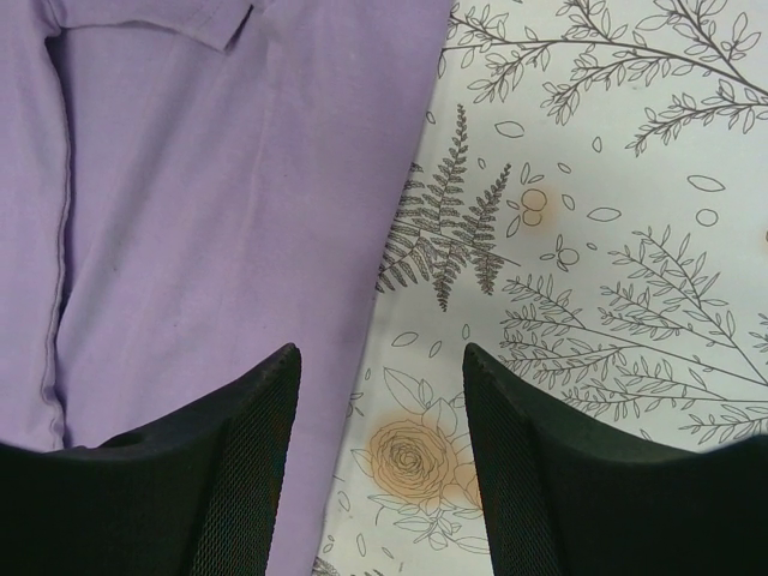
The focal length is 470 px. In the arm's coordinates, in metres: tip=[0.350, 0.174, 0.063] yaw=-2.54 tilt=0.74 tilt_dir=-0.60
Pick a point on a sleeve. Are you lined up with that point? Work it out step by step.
Sleeve: pixel (211, 23)
Where the gripper would land if it went straight down: (419, 317)
Error right in the image: about -0.088 m
Error up in the image: about 0.120 m
Image right, in the arm's axes = (cos(yaw), sin(yaw)) = (cos(-2.54), sin(-2.54)) = (-0.824, -0.566)
Image up, in the arm's axes = (-sin(yaw), cos(yaw)) = (0.566, -0.824)
Move = error right * image right + error up * image up = -0.088 * (-0.824, -0.566) + 0.120 * (0.566, -0.824) = (0.140, -0.049) m
Goal = tip + move = (0.350, 0.174) + (0.140, -0.049) = (0.490, 0.125) m
Length of the move = sqrt(0.140^2 + (-0.049)^2) = 0.148 m
Lined up (within 0.02 m)? 0.148 >= 0.02, so no
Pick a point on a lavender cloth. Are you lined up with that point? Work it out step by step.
Lavender cloth: pixel (235, 179)
Where the gripper would land if it went straight down: (419, 317)
Error right in the image: about -0.082 m
Error up in the image: about 0.057 m
Image right, in the arm's axes = (cos(yaw), sin(yaw)) = (cos(-2.54), sin(-2.54)) = (-0.824, -0.566)
Image up, in the arm's axes = (-sin(yaw), cos(yaw)) = (0.566, -0.824)
Move = error right * image right + error up * image up = -0.082 * (-0.824, -0.566) + 0.057 * (0.566, -0.824) = (0.100, -0.001) m
Goal = tip + move = (0.350, 0.174) + (0.100, -0.001) = (0.450, 0.173) m
Length of the move = sqrt(0.100^2 + (-0.001)^2) = 0.100 m
Lined up (within 0.02 m)? 0.100 >= 0.02, so no
